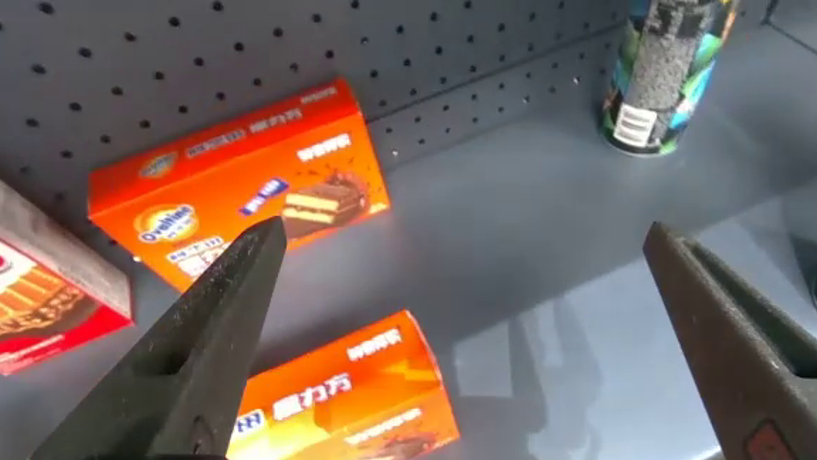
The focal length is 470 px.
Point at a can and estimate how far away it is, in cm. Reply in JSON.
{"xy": [675, 34], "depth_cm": 28.4}
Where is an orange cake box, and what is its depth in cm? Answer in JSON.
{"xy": [51, 291], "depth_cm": 28.6}
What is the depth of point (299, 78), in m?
0.306
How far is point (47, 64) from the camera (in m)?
0.241
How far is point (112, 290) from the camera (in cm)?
33.2
